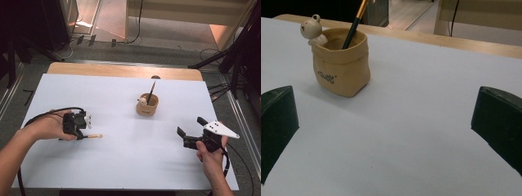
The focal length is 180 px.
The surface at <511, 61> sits three hundred thirty-four millimetres from the camera.
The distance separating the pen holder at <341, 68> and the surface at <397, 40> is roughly two hundred sixteen millimetres.
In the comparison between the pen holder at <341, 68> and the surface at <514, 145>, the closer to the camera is the surface at <514, 145>.
